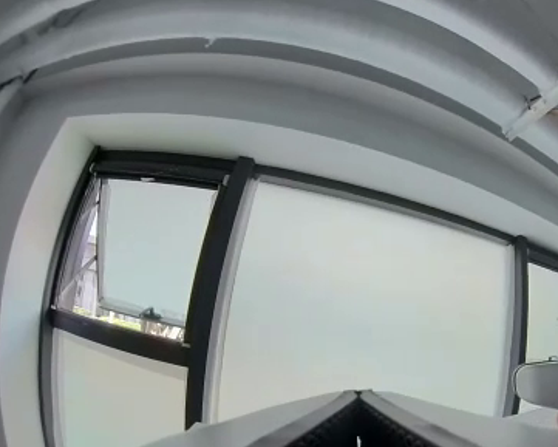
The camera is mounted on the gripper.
Q1. Out of the surface at (190, 276) and the surface at (244, 118), which is closer in?
A1. Closer: the surface at (244, 118)

Q2. Distance from the surface at (513, 308) to the surface at (190, 276)?
A2. Best guess: 179 centimetres.

Q3. Where along the depth axis is the surface at (316, 232), counting from the camera?
A3. Looks like 108 centimetres.

Q4. Range to the surface at (147, 200)?
A4. Looks like 125 centimetres.

Q5. The surface at (206, 263) and the surface at (147, 200): distance?
A5. Looks like 56 centimetres.

Q6. Is the surface at (206, 263) less than 200 centimetres away from where the picture was taken?
A6. yes

